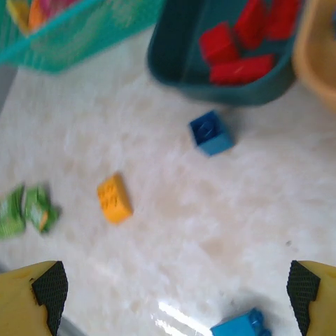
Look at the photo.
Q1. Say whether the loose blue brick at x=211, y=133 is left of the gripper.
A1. No

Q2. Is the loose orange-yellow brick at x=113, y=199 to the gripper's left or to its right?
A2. Pretty sure it's left.

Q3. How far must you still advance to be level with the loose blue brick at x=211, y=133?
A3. 205 mm forward.

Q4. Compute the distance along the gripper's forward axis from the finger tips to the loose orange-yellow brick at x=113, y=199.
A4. Around 232 mm to go.

